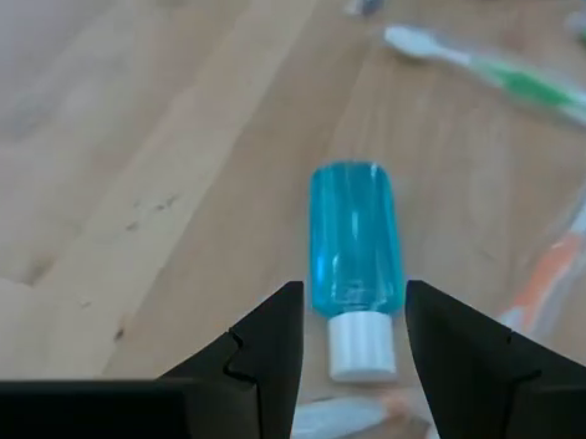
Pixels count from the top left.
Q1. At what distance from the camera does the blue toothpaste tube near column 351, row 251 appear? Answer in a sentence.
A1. Measured from the camera, the blue toothpaste tube near column 351, row 251 is 148 millimeters away.

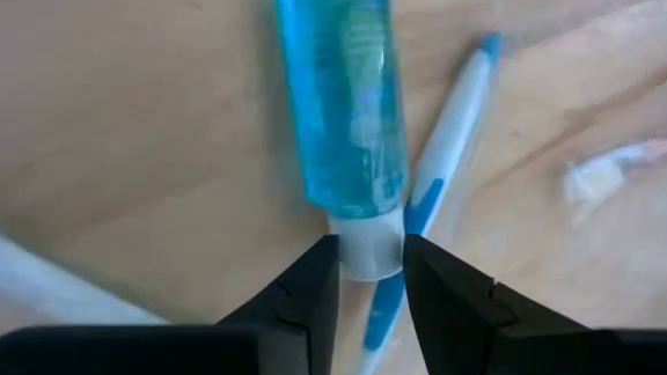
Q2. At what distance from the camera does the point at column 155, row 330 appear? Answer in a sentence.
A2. Measured from the camera, the point at column 155, row 330 is 35 millimeters away.

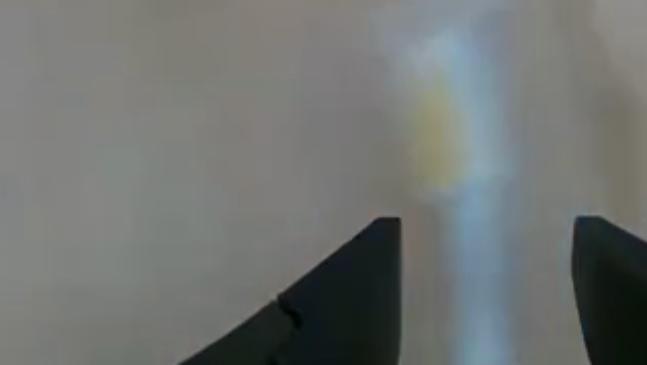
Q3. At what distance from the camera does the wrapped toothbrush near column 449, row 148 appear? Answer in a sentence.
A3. Measured from the camera, the wrapped toothbrush near column 449, row 148 is 134 millimeters away.

